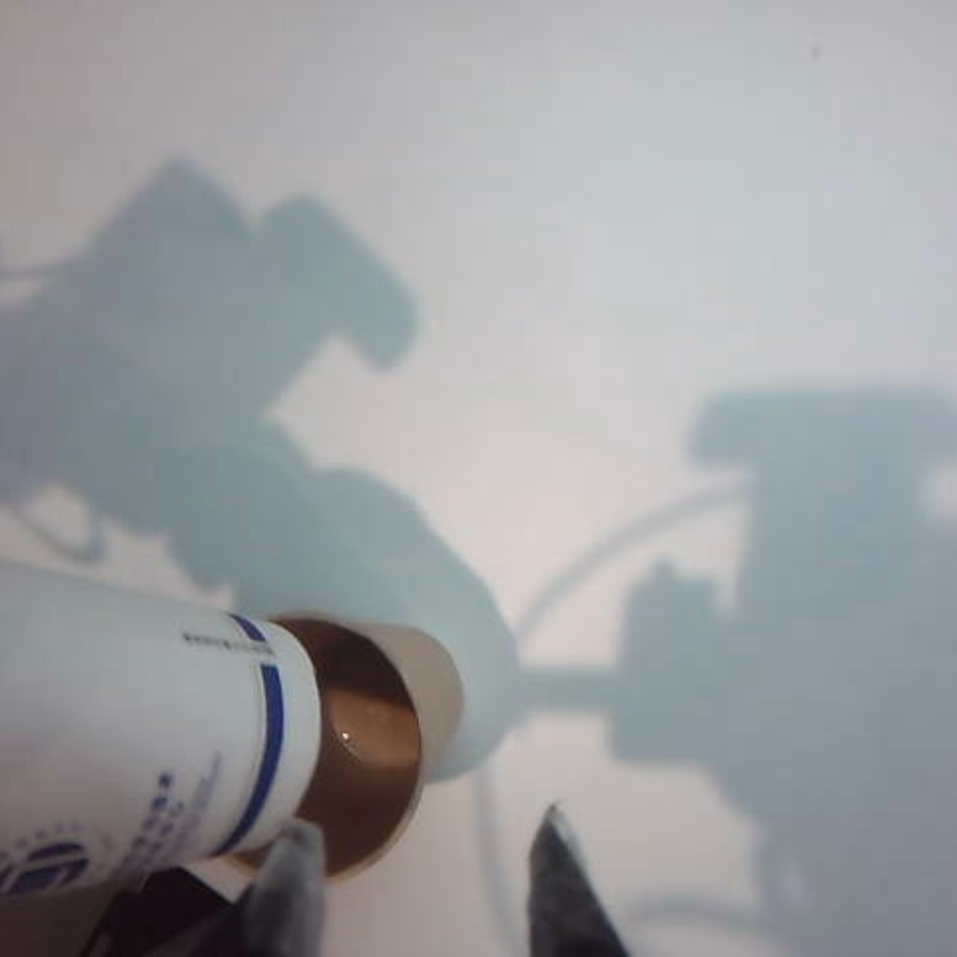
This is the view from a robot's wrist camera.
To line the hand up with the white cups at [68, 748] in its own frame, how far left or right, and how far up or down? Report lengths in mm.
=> 69mm to the left, 41mm down
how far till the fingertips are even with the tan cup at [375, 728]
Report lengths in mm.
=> 179mm
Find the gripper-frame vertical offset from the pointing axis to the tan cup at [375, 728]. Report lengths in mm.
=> 179mm down
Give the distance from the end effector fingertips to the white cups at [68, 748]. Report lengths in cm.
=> 9.2cm
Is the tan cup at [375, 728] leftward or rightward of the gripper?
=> left
